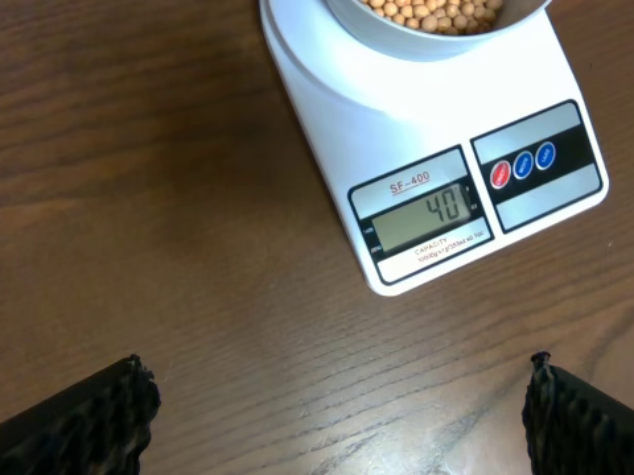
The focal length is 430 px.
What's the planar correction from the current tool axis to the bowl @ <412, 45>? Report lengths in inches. 1.1 right / 2.6 up
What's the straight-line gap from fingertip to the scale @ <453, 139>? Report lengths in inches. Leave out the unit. 6.7
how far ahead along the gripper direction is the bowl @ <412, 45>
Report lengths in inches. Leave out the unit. 4.7
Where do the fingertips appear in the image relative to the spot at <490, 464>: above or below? above
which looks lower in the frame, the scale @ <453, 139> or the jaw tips the jaw tips
